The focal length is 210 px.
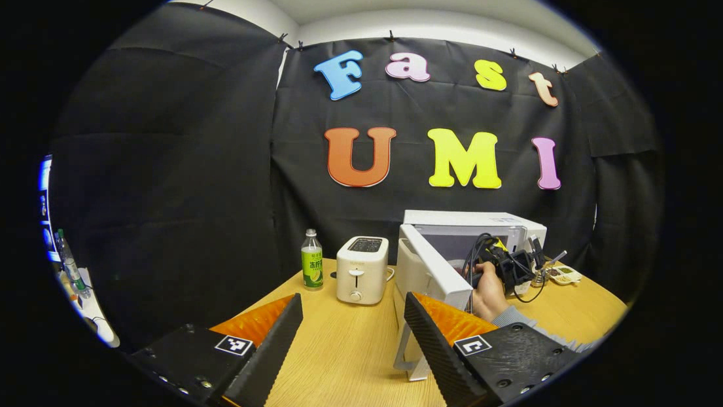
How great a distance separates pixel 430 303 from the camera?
126mm

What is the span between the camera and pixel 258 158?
2.538ft

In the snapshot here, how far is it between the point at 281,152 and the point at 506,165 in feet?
3.314

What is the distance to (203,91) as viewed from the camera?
49.6 centimetres

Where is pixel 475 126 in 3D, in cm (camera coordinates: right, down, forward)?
(51.4, -39.3, 78.4)

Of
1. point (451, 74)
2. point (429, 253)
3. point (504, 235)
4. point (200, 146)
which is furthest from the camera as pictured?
point (451, 74)

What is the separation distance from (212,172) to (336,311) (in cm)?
65.1

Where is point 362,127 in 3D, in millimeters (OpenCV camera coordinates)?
(7, -373, 855)

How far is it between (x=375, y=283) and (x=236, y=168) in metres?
0.670

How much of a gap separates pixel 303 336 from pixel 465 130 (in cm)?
100.2

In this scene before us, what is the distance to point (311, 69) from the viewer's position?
0.854m

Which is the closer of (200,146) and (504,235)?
(504,235)

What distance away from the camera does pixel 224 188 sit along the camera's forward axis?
25.60 inches

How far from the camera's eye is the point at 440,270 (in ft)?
0.703

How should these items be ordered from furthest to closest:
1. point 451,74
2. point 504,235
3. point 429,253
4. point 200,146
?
point 451,74 → point 200,146 → point 504,235 → point 429,253

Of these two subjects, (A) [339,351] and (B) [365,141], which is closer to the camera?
(A) [339,351]

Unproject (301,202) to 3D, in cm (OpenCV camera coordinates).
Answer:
(-25.9, -0.5, 87.6)

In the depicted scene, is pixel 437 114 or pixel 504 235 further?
pixel 437 114

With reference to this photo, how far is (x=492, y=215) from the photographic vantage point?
0.595 metres

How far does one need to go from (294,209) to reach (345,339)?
67.0 cm

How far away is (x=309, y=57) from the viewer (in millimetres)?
851

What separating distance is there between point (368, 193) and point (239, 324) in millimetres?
790

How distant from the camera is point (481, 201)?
0.799 meters
